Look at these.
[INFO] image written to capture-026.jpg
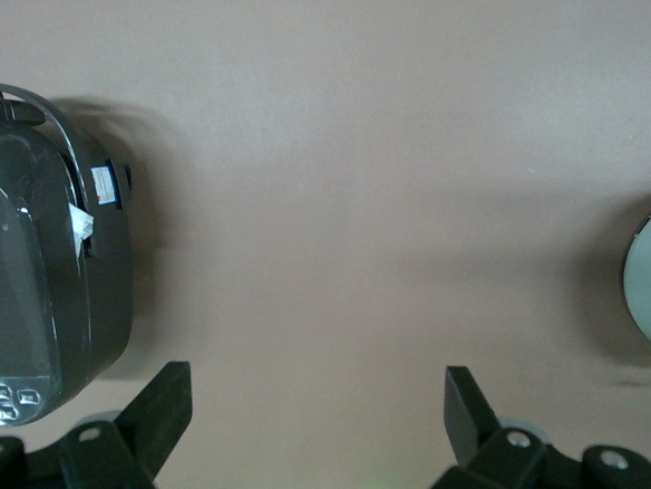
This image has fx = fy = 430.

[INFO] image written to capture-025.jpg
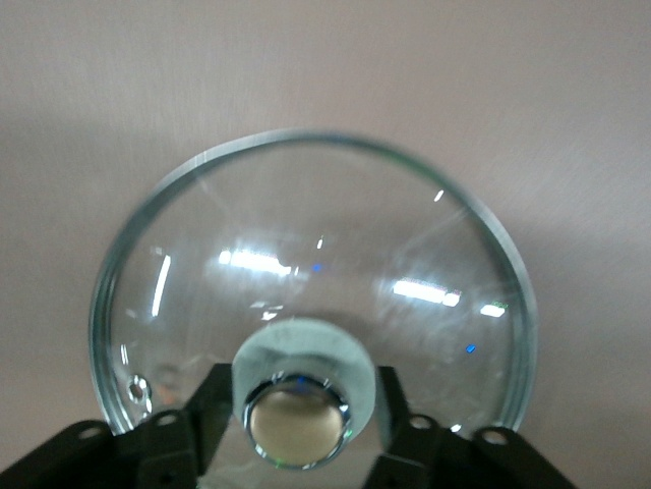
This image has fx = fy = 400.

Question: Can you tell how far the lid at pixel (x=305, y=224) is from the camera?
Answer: 208 millimetres

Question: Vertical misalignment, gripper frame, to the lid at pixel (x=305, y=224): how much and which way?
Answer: 71 millimetres up

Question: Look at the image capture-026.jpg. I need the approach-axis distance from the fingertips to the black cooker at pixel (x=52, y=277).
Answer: 285 millimetres

